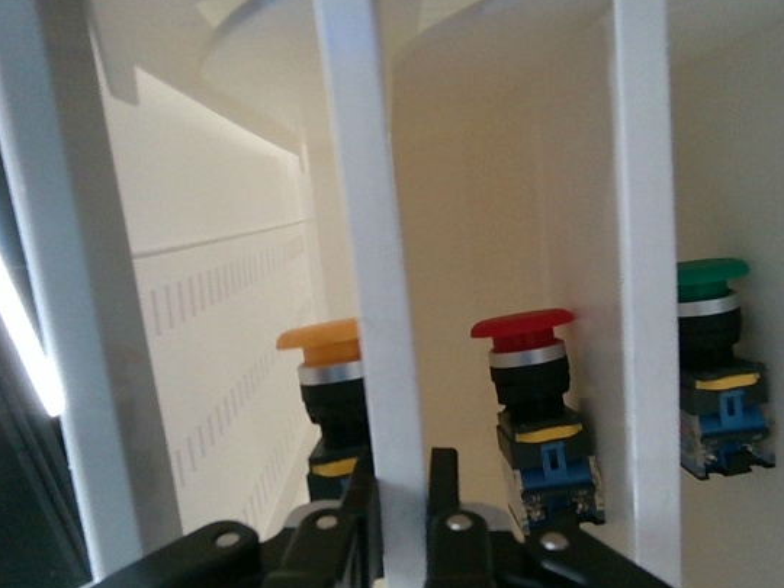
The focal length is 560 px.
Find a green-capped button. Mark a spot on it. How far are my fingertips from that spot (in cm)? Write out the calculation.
Where the fingertips would meet: pixel (407, 500), depth: about 16.4 cm
Green-capped button: pixel (701, 280), depth: about 20.3 cm
Forward = object depth - fingertip depth = 20.3 - 16.4 = 3.9 cm
Right of the fingertips: about 10.4 cm
Down from the fingertips: about -6.5 cm
Total distance = sqrt(forward^2 + right^2 + down^2) = sqrt(3.9^2 + 10.4^2 + (-6.5)^2) = 12.9 cm
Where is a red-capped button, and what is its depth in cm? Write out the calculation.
Location: (520, 331)
Opposite edges: (520, 314), (526, 350)
Size in the image = sqrt((526 - 520)^2 + (350 - 314)^2) = 36 px
True size: about 1.3 cm
Depth = focal length * true size / size in the image = 560 * 1.3 / 36 = 20.2 cm
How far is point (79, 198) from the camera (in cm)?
11.8
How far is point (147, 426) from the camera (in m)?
0.13
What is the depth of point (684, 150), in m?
0.23
